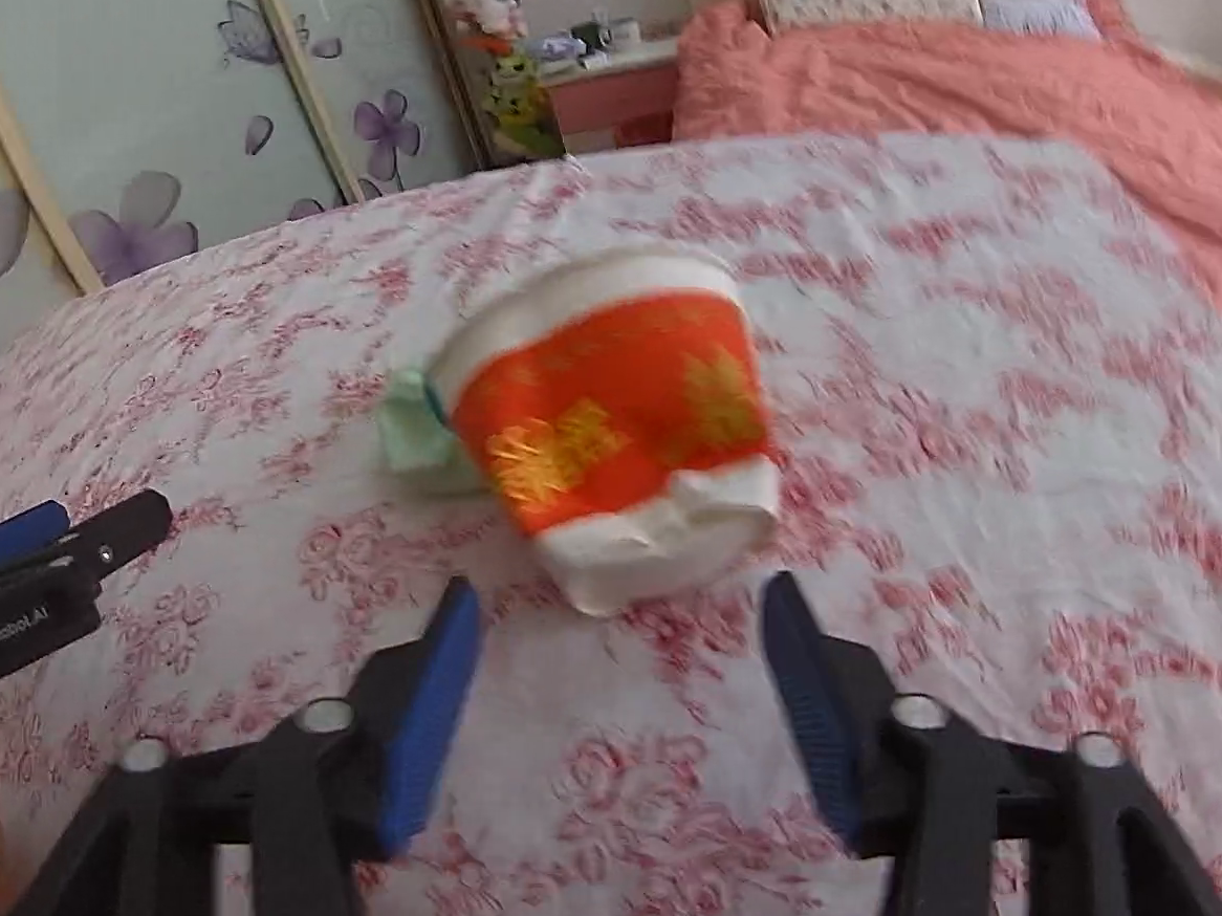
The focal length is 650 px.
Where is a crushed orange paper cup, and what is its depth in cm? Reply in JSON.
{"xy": [617, 424], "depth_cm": 15.2}
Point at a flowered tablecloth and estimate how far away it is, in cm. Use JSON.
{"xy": [995, 487], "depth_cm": 15.8}
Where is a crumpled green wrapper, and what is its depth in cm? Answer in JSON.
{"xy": [415, 440], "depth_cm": 20.8}
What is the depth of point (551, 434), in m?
0.153
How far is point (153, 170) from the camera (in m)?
0.923
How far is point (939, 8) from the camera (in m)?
1.379
